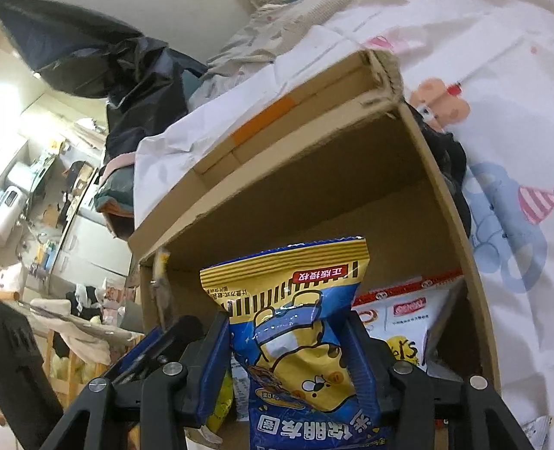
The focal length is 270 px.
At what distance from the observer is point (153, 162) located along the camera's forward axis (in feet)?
1.903

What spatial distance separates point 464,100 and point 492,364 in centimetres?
27.7

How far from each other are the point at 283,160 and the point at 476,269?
0.118 metres

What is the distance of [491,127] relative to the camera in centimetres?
18.6

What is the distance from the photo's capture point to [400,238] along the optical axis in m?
0.196

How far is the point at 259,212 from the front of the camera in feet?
0.682

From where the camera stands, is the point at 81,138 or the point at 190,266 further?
the point at 81,138

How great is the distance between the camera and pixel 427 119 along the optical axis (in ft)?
0.839

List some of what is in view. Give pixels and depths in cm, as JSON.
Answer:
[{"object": "blue-and-yellow snack bag", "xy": [297, 335], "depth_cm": 9.8}]

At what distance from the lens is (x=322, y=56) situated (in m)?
0.488

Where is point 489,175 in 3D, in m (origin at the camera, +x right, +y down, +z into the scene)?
(0.189, -0.050, 0.180)

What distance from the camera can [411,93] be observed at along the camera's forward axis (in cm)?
28.5

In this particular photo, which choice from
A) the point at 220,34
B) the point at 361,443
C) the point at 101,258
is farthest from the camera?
the point at 101,258

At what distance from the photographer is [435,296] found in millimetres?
130

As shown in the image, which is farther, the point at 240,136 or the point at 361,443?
the point at 240,136

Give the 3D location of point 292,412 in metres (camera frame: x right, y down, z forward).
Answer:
(0.006, 0.083, 0.097)

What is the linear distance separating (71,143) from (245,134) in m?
3.179

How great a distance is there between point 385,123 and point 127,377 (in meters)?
0.195
